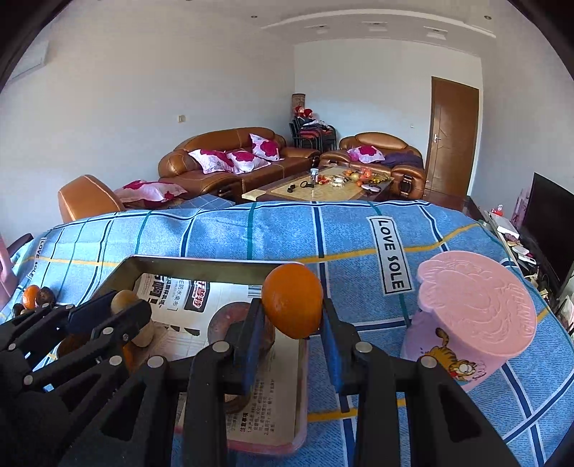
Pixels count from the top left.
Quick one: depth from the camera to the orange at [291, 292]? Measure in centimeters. 10.4
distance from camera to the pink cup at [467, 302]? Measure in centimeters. 10.0
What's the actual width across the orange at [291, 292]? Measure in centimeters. 3.0
